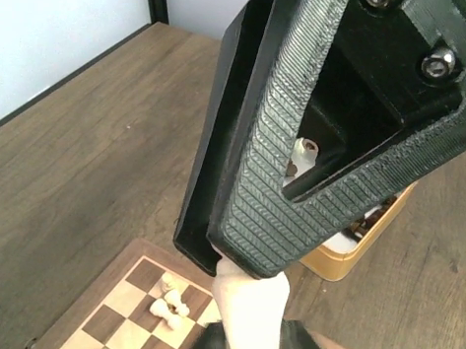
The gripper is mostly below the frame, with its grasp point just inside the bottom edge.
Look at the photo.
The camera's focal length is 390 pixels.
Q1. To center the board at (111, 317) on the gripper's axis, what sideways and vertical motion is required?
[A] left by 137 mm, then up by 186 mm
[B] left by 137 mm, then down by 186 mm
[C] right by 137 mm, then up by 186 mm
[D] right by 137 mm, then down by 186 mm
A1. [B]

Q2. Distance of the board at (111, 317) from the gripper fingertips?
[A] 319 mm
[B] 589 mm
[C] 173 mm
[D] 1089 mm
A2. [A]

